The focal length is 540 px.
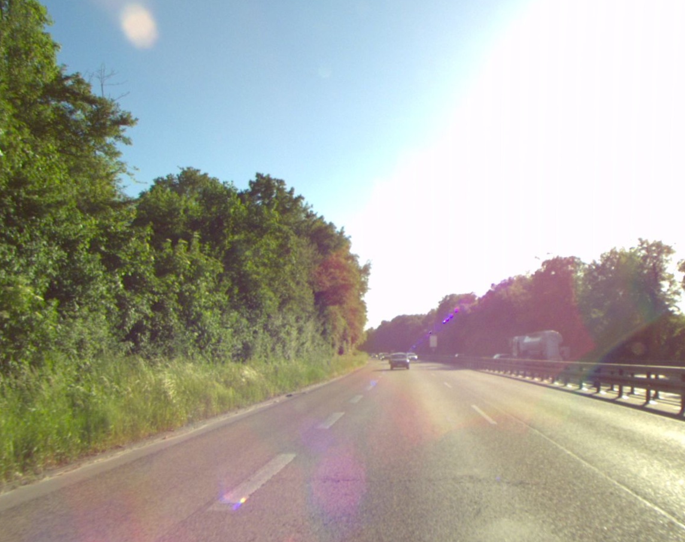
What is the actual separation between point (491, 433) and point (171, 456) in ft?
19.3

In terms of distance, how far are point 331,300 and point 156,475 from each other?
5422 centimetres

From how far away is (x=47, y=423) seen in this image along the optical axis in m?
8.41

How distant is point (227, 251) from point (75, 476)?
17.8m

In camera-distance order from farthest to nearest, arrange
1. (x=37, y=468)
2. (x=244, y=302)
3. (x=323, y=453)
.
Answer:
(x=244, y=302), (x=323, y=453), (x=37, y=468)

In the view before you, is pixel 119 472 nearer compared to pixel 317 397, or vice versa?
pixel 119 472

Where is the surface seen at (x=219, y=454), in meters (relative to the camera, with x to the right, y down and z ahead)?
(-2.06, 3.15, 9.22)

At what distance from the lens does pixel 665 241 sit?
50528 millimetres

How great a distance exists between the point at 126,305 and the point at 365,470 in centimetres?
1145

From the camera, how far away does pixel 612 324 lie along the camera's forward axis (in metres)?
56.1

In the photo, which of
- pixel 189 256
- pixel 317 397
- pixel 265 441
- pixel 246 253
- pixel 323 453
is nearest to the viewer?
pixel 323 453

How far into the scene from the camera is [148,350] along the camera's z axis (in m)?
18.2

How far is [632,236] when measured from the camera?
51908 millimetres

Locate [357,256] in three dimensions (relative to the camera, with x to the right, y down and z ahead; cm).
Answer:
(207, -142, 6099)

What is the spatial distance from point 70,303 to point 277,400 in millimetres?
7909

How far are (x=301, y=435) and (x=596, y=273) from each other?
55.0 meters

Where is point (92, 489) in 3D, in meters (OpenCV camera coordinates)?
(-3.22, 2.86, 7.14)

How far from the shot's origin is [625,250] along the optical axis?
5262 cm

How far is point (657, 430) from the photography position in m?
9.44

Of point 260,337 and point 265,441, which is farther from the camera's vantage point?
point 260,337

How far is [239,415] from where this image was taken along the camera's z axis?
15179 mm

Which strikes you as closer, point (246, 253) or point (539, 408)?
point (539, 408)

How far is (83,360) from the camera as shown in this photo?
1301 cm
